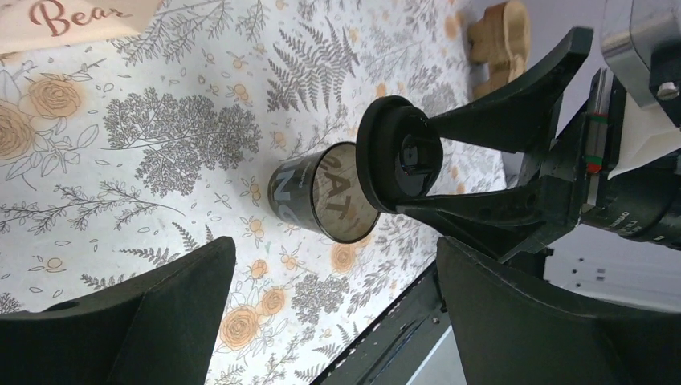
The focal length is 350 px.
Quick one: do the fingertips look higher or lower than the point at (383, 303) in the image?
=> The fingertips are higher in the image.
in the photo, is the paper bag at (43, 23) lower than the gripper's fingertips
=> No.
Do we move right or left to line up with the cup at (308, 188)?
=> Left.
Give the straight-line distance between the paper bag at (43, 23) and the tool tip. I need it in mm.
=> The fingertips are 237 millimetres from the paper bag at (43, 23).
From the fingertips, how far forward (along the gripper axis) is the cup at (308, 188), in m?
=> I'd say 0.101 metres.
